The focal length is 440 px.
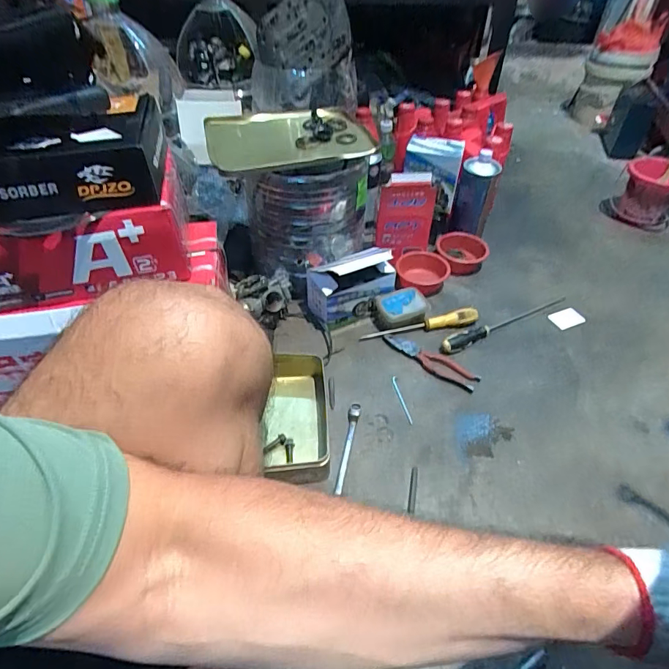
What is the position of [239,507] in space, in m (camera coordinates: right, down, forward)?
(-0.049, 0.089, 0.223)

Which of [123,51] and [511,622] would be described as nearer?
[511,622]

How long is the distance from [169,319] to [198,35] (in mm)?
1298

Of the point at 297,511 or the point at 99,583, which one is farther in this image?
the point at 297,511

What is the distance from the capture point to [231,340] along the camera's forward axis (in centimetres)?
25.4

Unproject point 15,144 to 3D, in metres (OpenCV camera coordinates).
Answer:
(-0.402, -0.239, 0.548)

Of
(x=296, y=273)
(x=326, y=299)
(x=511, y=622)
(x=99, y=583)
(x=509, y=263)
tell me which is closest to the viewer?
(x=99, y=583)

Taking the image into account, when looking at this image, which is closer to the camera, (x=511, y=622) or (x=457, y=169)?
(x=511, y=622)

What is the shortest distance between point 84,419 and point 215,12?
1.187 meters

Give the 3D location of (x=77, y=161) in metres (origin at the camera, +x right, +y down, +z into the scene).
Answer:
(-0.330, -0.222, 0.558)

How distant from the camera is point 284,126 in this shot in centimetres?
92.7

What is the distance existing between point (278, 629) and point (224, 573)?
0.119 ft

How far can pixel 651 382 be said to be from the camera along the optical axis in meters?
0.838

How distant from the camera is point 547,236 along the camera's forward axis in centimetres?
119.5

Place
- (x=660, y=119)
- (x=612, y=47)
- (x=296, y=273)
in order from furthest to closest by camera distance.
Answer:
1. (x=612, y=47)
2. (x=660, y=119)
3. (x=296, y=273)

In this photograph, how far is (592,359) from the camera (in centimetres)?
88.5

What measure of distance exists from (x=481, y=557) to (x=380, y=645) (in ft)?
0.213

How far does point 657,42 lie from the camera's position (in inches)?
66.08

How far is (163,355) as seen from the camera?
0.233m

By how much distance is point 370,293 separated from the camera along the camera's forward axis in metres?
0.914

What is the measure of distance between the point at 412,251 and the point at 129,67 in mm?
982

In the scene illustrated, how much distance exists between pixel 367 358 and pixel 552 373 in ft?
1.186

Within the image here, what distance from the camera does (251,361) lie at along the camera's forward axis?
0.274 m
